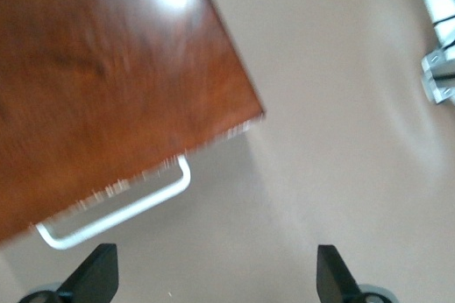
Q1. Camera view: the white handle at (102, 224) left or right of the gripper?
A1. Left.

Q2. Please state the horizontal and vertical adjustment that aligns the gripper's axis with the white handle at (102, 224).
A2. 19.2 centimetres left, 10.1 centimetres down.

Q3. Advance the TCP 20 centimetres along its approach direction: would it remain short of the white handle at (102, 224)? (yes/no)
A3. Yes.

